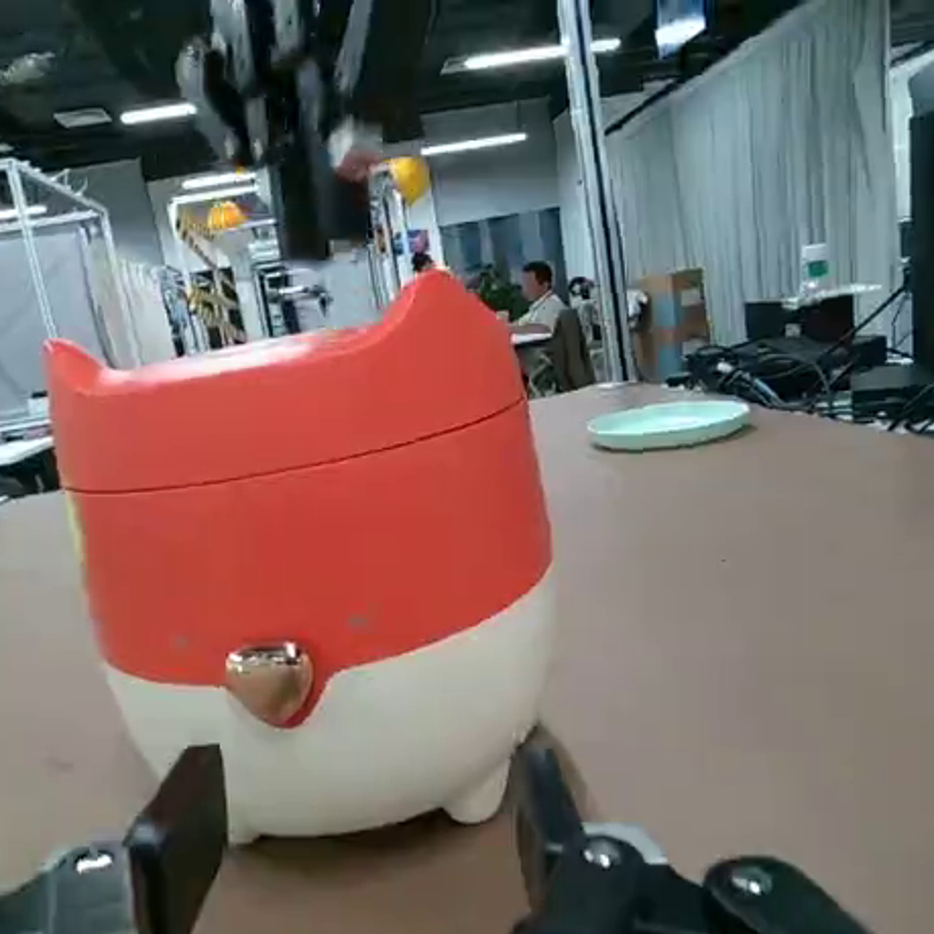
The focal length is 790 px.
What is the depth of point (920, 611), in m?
0.380
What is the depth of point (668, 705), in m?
0.338
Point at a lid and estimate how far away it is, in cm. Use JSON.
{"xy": [296, 401], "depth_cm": 21.4}
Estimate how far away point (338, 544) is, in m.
0.224
